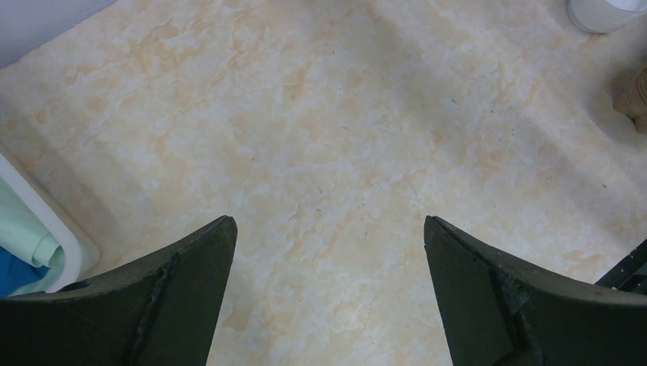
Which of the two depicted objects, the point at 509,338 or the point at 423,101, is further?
the point at 423,101

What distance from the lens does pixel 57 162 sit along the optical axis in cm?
42.7

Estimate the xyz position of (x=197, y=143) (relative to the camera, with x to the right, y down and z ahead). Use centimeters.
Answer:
(-17.4, -5.2, 43.7)

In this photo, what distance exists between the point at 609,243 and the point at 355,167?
35.6 centimetres

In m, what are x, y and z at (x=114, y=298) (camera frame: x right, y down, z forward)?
(-0.044, 0.023, 0.066)

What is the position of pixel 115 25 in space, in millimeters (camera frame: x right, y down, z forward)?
(-301, -222, 459)

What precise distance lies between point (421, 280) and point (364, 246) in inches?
3.34

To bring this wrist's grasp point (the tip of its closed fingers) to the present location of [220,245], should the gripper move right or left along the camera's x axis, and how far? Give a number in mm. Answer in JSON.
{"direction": "left", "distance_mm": 42}

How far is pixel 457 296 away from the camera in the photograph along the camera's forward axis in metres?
0.111

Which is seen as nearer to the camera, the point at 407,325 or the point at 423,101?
the point at 407,325

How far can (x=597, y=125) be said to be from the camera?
0.460 m

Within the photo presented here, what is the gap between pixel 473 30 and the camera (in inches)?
18.75

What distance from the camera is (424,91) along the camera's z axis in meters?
0.459

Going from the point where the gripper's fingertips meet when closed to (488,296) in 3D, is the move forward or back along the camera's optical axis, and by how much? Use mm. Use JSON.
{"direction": "back", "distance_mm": 60}

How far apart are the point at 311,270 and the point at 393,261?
0.105m

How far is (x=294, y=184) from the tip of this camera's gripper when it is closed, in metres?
0.288

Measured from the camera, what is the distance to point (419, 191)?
1.435 feet

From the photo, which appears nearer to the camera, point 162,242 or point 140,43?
point 162,242

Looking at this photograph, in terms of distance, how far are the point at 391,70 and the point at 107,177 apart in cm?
40.8

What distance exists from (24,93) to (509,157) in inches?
26.08

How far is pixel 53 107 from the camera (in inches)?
17.24

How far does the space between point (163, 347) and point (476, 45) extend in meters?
0.524

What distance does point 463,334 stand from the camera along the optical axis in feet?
0.348

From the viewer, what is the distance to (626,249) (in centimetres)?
43.5

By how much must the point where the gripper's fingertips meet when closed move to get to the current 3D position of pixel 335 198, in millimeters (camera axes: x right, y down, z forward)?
(8, 1, 283)

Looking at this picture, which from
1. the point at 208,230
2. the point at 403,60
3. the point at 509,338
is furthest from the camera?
the point at 403,60

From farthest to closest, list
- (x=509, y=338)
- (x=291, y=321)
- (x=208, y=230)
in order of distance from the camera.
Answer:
(x=291, y=321)
(x=208, y=230)
(x=509, y=338)
